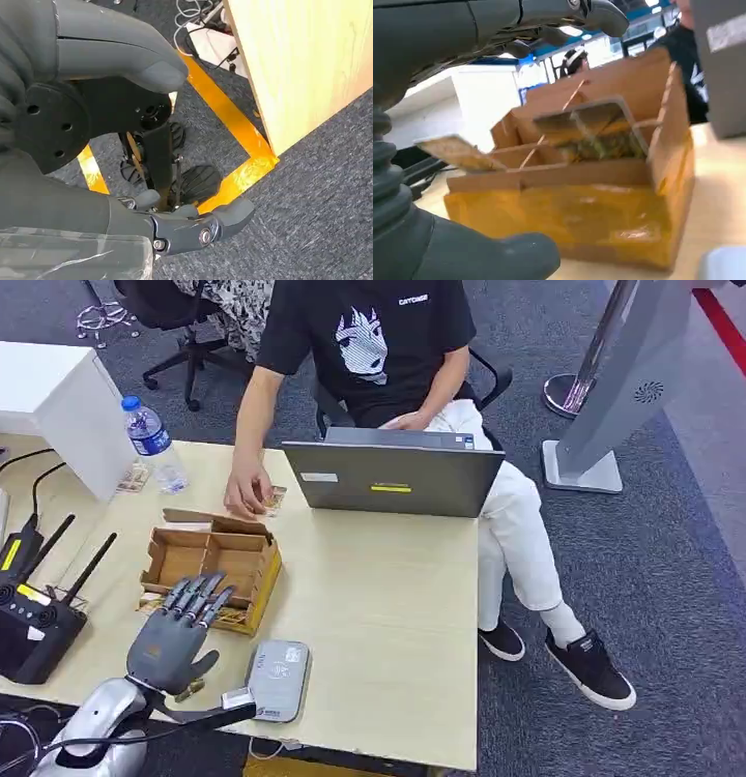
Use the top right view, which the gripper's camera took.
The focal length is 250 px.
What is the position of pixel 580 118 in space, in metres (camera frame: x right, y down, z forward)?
(0.010, -0.010, 0.123)

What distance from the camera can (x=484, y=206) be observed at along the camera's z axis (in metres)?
0.208

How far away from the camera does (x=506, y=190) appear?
19.0cm

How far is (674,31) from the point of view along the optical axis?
862mm

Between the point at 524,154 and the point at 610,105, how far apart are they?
11.8 centimetres

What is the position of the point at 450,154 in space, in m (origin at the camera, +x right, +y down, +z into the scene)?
(-0.081, 0.011, 0.191)

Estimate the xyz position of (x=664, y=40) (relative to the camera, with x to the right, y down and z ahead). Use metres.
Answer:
(0.372, -0.351, 0.871)

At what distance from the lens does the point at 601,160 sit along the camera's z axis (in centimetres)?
14.3

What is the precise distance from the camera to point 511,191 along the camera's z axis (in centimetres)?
18.7

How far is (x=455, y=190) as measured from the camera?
0.747ft

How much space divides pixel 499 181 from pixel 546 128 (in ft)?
0.249

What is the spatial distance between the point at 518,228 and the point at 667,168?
0.388ft

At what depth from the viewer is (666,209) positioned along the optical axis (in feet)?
0.414

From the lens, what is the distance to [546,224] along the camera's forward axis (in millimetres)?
177

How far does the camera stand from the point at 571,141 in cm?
14.0
